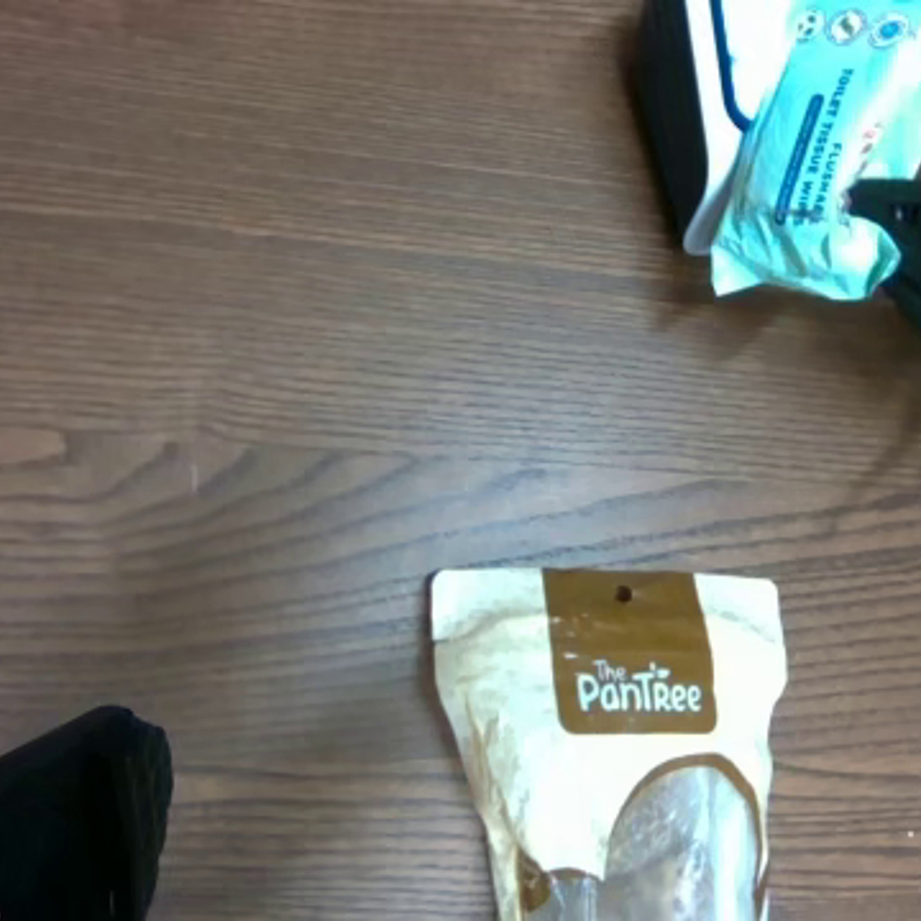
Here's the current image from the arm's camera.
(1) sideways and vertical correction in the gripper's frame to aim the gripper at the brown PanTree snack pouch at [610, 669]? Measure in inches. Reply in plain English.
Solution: Aligning the claw with the brown PanTree snack pouch at [610, 669] in the gripper frame takes 0.8 in right and 5.4 in down.
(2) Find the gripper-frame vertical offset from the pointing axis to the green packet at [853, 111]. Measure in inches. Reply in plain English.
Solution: In the gripper frame, the vertical correction needed to align with the green packet at [853, 111] is 2.2 in up.
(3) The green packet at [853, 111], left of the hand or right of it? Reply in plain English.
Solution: To grasp the green packet at [853, 111], the jaws have to slide right.
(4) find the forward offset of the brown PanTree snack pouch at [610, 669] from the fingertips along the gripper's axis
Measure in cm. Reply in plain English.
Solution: Projected onto the approach axis, the distance from the fingertips to the brown PanTree snack pouch at [610, 669] comes to 17.8 cm.
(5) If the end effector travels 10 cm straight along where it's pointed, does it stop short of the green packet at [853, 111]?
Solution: Yes.
